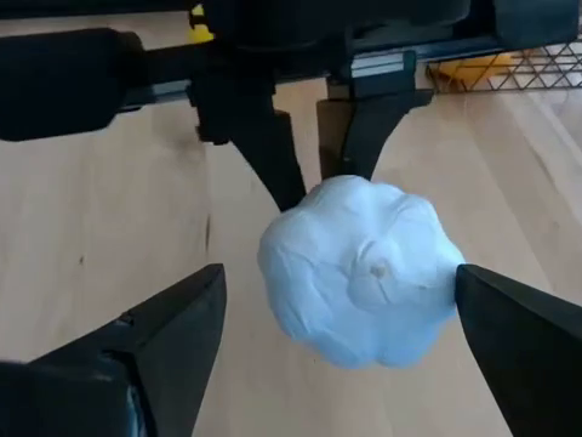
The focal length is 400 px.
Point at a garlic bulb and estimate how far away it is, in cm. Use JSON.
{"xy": [360, 270], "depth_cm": 10.5}
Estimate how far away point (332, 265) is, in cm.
10.6
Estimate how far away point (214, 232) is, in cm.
29.1
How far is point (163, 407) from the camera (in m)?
0.070
